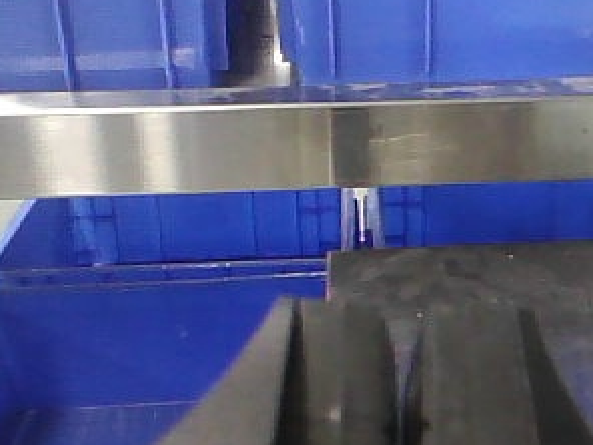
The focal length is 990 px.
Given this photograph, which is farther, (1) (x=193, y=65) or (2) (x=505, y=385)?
(1) (x=193, y=65)

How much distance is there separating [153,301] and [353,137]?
663 mm

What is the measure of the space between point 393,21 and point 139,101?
169 millimetres

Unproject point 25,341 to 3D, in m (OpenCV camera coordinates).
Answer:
(-0.331, 0.145, 1.263)

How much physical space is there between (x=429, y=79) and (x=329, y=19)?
0.08 meters

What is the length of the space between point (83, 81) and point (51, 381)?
0.72 metres

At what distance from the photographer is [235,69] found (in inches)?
27.25

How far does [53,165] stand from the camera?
62.7 centimetres

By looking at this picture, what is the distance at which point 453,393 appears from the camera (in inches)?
3.75

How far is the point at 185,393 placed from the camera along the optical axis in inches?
50.65

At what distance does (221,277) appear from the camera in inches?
48.35

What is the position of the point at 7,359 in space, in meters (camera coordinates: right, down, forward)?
(-0.354, 0.167, 1.271)

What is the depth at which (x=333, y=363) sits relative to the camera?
10.4cm

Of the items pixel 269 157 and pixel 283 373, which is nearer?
pixel 283 373

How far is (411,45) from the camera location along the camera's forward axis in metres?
0.63

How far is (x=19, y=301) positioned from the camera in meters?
1.24

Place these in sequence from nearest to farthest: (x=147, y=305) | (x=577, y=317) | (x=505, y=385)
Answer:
(x=505, y=385) → (x=577, y=317) → (x=147, y=305)

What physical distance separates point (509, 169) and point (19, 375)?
84.8cm

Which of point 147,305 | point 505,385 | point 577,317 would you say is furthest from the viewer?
point 147,305

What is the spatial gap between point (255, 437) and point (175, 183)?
55.1cm

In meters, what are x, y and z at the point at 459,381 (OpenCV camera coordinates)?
(0.016, 0.016, 0.097)

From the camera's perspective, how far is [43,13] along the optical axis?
0.63m
